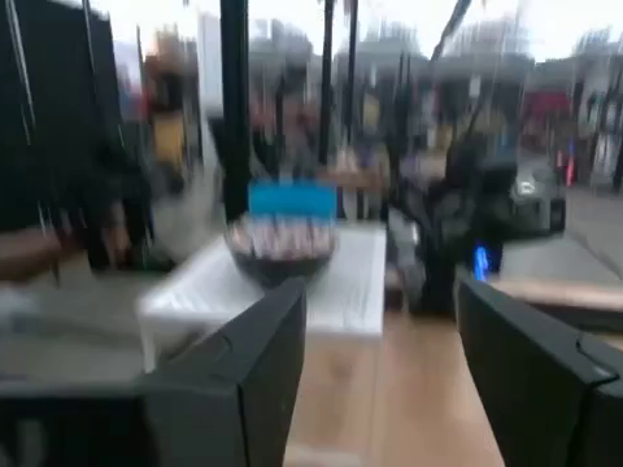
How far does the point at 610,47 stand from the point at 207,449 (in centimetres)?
473.1

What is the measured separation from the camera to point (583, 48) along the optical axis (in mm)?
3546

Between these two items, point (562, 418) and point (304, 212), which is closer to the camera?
point (562, 418)

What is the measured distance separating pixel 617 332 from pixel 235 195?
69.8 cm

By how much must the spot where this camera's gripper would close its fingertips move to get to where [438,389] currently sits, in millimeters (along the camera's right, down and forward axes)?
(153, 192, 444)

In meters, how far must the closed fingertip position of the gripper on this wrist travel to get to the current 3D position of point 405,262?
0.673

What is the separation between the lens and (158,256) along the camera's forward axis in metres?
0.919

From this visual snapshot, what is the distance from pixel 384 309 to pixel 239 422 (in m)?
0.730

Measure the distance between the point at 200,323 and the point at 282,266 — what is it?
0.095 metres

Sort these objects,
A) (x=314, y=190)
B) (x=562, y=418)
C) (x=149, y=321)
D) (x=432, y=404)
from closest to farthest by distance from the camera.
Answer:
1. (x=562, y=418)
2. (x=149, y=321)
3. (x=432, y=404)
4. (x=314, y=190)

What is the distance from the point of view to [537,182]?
541 millimetres

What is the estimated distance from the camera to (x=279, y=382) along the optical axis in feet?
0.294

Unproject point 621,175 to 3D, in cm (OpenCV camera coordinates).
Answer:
(303.6, -56.7, 389.4)

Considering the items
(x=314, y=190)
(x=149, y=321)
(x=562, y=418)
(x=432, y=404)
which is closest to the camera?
(x=562, y=418)

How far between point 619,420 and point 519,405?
2.4 cm

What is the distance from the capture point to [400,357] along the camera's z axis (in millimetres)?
623

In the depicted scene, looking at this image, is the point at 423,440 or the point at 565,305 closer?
the point at 423,440

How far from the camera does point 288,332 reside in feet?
0.310

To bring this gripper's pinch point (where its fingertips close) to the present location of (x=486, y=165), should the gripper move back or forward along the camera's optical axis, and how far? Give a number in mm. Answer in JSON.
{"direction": "forward", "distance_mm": 436}

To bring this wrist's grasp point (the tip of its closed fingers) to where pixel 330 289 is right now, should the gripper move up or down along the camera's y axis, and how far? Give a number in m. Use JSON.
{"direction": "down", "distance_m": 0.045}

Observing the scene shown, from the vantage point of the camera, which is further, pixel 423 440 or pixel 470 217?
pixel 470 217

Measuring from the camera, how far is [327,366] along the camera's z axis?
60.5 centimetres

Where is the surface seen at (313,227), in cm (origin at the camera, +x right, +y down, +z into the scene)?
(0.4, -0.7, 53.4)

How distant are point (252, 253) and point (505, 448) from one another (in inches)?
14.91

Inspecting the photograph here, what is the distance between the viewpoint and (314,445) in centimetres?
46.3

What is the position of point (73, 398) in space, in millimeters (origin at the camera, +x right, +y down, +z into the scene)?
(-19, 13, 34)

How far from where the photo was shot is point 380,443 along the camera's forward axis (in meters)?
0.465
